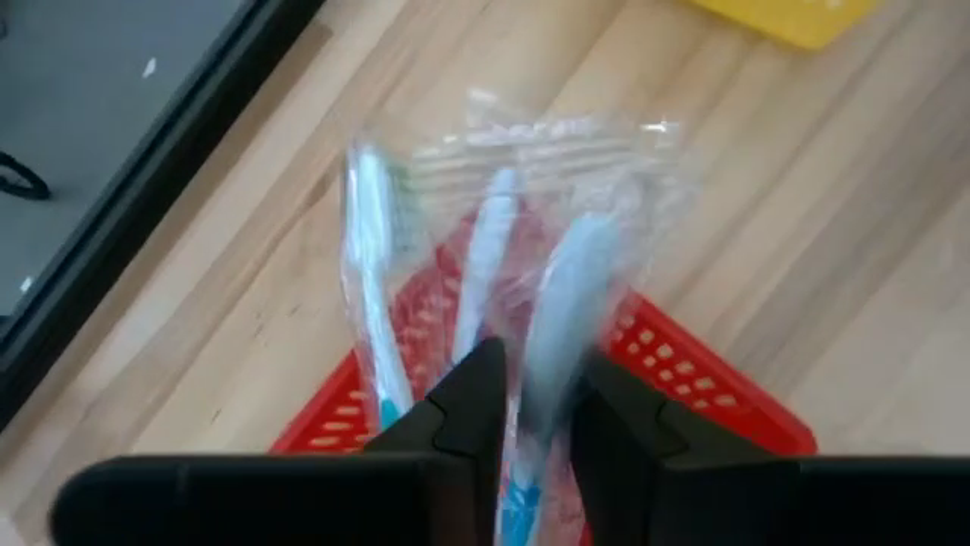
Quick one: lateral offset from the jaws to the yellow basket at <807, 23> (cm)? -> 10.4 right
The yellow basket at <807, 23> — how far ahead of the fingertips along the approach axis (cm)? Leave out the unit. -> 9.9
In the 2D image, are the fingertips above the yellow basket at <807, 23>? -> no
